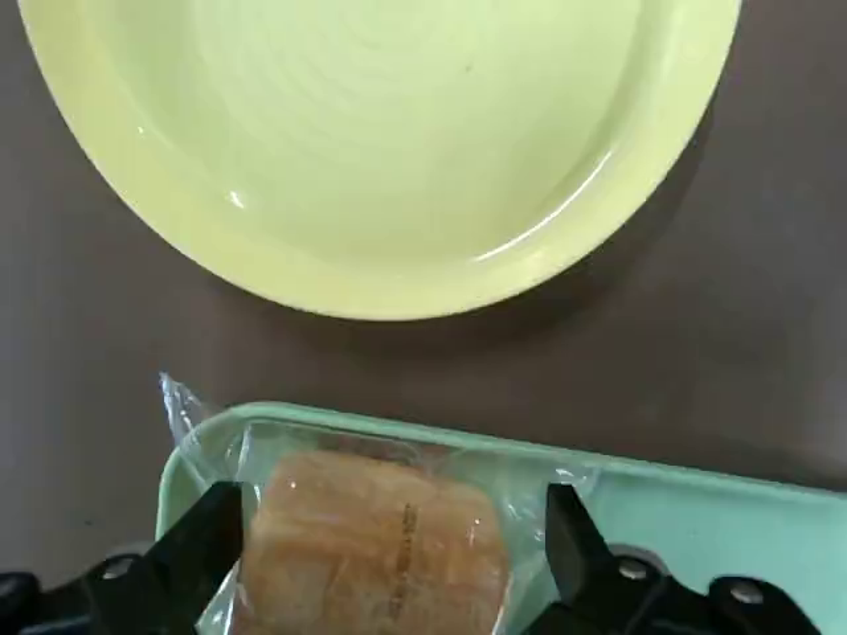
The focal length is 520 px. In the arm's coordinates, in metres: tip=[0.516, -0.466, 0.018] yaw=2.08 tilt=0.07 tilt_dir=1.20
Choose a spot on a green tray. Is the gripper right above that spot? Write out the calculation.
Green tray: pixel (712, 525)
Going straight down, the gripper lands at: (398, 491)
Error right in the image ≈ 0.111 m
Error up in the image ≈ -0.025 m
Image right, in the arm's axes = (cos(yaw), sin(yaw)) = (cos(2.08), sin(2.08)) = (-0.487, 0.873)
Image up, in the arm's axes = (-sin(yaw), cos(yaw)) = (-0.873, -0.487)
Move = error right × image right + error up × image up = 0.111 × (-0.487, 0.873) + (-0.025) × (-0.873, -0.487) = (-0.032, 0.109) m
New position = tip + move = (0.516, -0.466) + (-0.032, 0.109) = (0.484, -0.357) m
Length of the move = √((-0.032)² + 0.109²) = 0.114 m
Lined up (within 0.02 m)? 0.114 ≥ 0.02, so no
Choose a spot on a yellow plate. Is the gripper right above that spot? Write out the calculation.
Yellow plate: pixel (372, 159)
Going straight down, the gripper lands at: (398, 491)
Error right in the image ≈ -0.007 m
Error up in the image ≈ 0.099 m
Image right, in the arm's axes = (cos(yaw), sin(yaw)) = (cos(2.08), sin(2.08)) = (-0.487, 0.873)
Image up, in the arm's axes = (-sin(yaw), cos(yaw)) = (-0.873, -0.487)
Move = error right × image right + error up × image up = -0.007 × (-0.487, 0.873) + 0.099 × (-0.873, -0.487) = (-0.083, -0.054) m
New position = tip + move = (0.516, -0.466) + (-0.083, -0.054) = (0.433, -0.520) m
Length of the move = √((-0.083)² + (-0.054)²) = 0.099 m
Lined up (within 0.02 m)? 0.099 ≥ 0.02, so no
